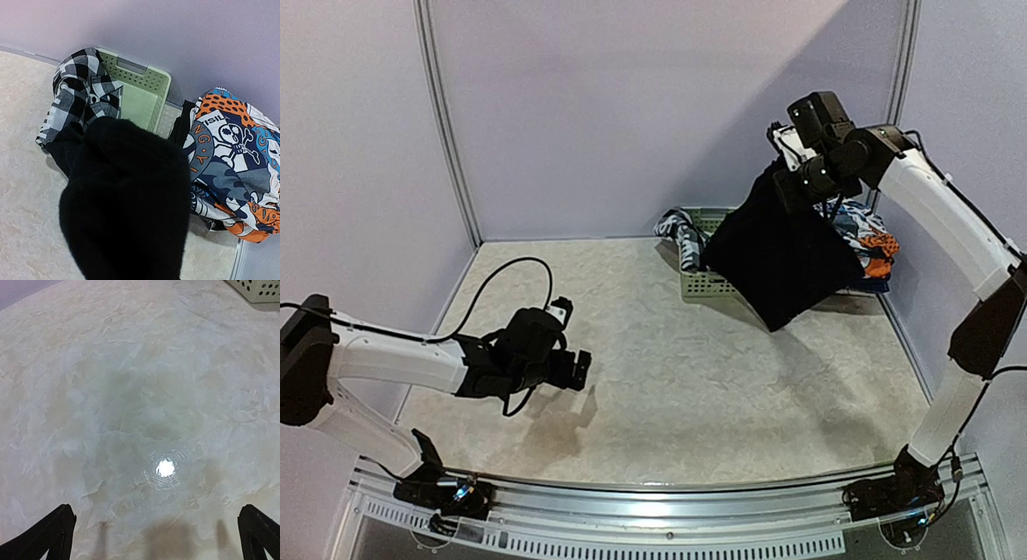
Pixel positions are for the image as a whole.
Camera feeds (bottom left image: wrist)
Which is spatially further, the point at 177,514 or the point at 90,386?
the point at 90,386

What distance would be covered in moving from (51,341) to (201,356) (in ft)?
0.696

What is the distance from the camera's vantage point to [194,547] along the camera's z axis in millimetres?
137

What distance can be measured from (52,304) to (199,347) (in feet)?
0.948

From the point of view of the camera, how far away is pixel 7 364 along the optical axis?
0.256 metres

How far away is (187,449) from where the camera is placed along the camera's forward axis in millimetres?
172

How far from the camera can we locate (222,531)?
13.8 centimetres

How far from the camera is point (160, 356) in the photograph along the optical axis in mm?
218

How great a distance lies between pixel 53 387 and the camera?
0.221m

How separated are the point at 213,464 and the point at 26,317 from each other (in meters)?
0.398

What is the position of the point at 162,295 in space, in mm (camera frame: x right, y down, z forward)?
(32, -198, 272)

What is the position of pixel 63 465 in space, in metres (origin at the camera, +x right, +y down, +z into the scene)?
(-0.074, 0.044, 0.181)

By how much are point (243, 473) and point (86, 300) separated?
345mm

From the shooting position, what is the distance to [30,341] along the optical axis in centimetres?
26.8

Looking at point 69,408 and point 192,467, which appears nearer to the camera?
point 192,467

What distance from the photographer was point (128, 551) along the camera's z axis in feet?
0.467
